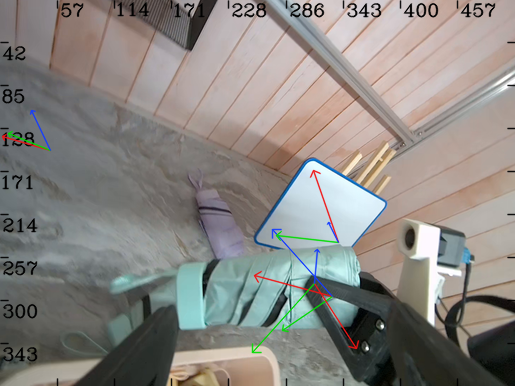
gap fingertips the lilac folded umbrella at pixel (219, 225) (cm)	44.1
